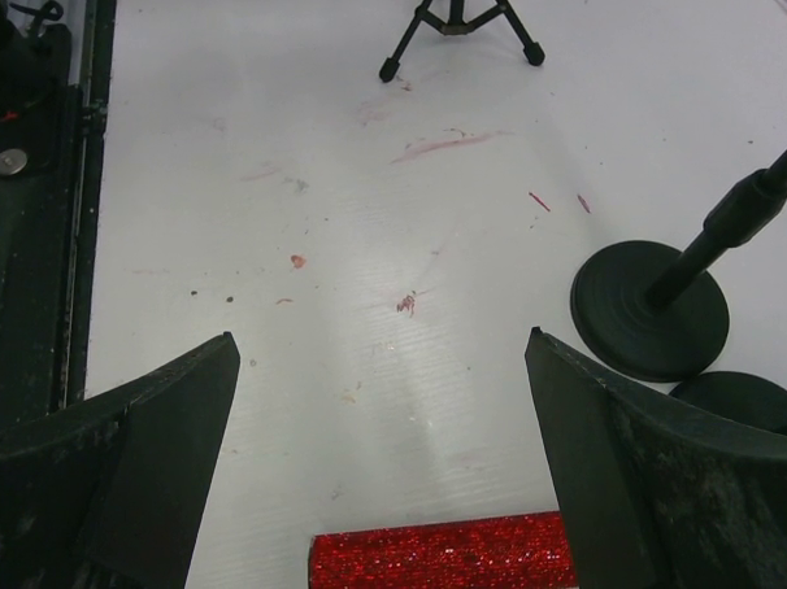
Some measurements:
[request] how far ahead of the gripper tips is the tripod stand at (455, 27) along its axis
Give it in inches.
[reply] Something like 16.7 in.
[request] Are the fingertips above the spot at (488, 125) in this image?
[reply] No.
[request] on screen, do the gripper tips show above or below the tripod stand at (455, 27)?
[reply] In the frame, the gripper tips are below the tripod stand at (455, 27).
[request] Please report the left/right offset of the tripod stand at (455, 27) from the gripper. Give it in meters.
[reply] Probably 0.061 m right.
